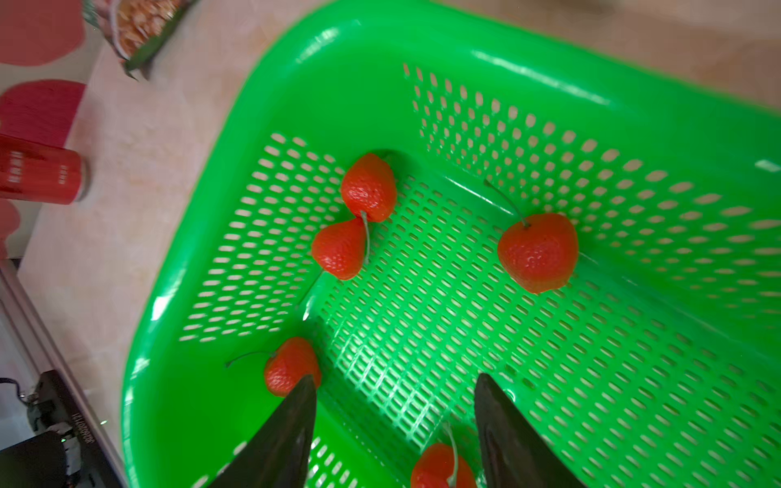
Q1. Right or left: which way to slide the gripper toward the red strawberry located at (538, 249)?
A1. right

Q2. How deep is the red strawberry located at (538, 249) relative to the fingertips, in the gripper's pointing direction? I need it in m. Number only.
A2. 0.066

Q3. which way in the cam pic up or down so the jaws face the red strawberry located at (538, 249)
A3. up

